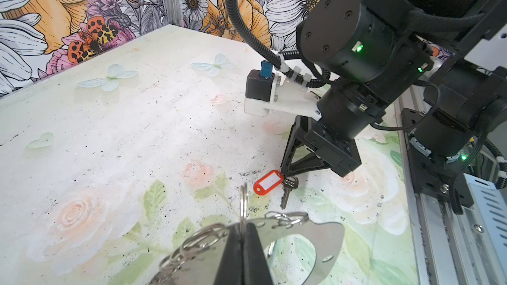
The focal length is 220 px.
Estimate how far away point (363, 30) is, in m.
0.157
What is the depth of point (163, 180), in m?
0.312
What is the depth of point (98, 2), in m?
0.585
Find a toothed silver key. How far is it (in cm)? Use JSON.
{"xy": [290, 182], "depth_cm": 31.6}
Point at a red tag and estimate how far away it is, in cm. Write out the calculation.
Pixel: (270, 181)
Edge pixels: (255, 192), (280, 173)
Size in the image = √((280 − 255)² + (192 − 173)²) = 31 px
Actual size ≈ 4.6 cm
Depth = focal length × actual size ÷ size in the image = 220 × 4.6 ÷ 31 = 32.6 cm
